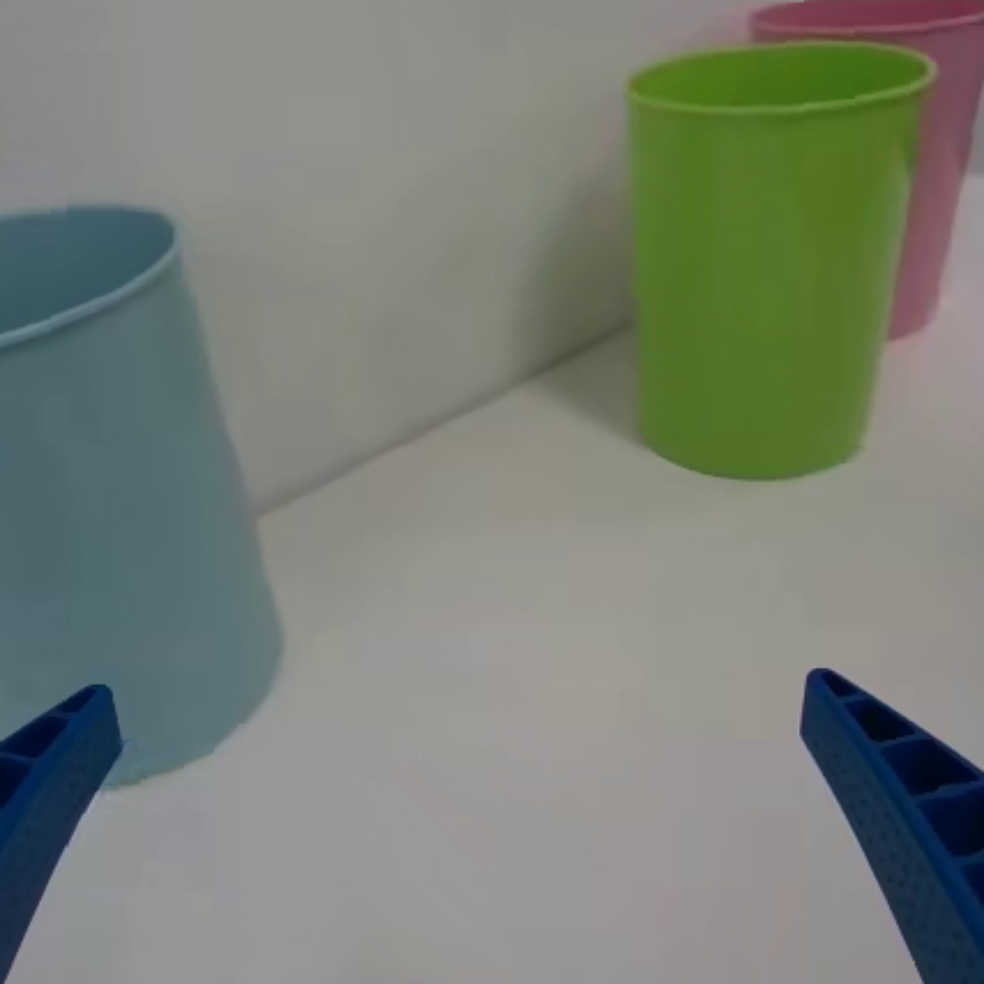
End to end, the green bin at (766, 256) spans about 27 centimetres.
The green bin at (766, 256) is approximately 15 centimetres in width.
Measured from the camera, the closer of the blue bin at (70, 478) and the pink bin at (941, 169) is the blue bin.
